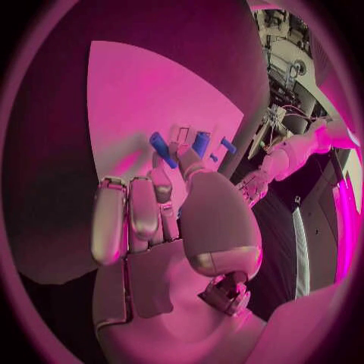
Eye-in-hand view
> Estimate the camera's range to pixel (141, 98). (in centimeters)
Roughly 9.5 cm from the viewpoint.
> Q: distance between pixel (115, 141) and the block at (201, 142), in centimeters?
Estimated: 13.0 cm.
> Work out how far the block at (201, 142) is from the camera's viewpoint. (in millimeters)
Around 166 mm.
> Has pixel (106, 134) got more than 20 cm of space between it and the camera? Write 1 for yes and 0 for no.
0
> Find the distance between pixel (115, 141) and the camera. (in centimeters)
10.3 cm or so.
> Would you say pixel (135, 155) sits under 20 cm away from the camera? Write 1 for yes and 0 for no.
1
